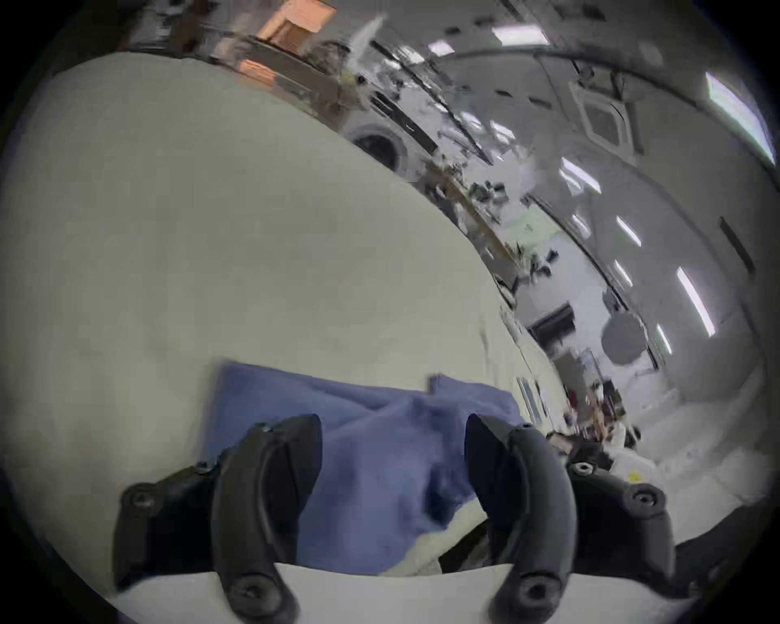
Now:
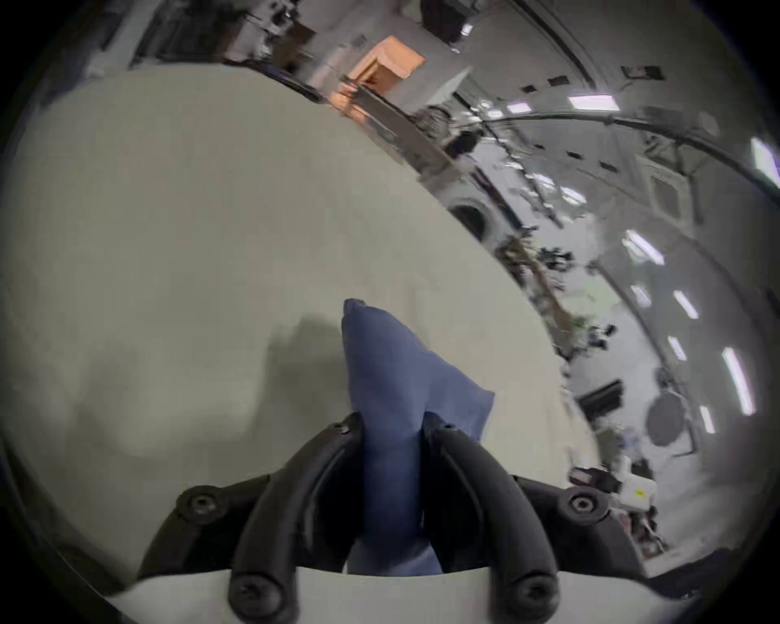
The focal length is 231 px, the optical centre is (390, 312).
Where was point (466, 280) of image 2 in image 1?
[313, 168]
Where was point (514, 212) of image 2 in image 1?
[423, 133]
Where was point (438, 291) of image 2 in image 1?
[231, 166]
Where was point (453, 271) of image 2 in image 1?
[287, 156]
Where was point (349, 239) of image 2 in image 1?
out of view
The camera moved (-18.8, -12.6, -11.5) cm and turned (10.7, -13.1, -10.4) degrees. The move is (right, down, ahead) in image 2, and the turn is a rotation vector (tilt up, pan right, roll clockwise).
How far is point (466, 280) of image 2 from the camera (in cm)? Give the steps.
Same point in image 1: (313, 168)
Lens distortion: too large to triangulate
Estimated depth ≈ 52.1 cm
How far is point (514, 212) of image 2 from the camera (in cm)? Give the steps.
Same point in image 1: (423, 133)
Lens distortion: too large to triangulate
Estimated depth ≈ 134.9 cm
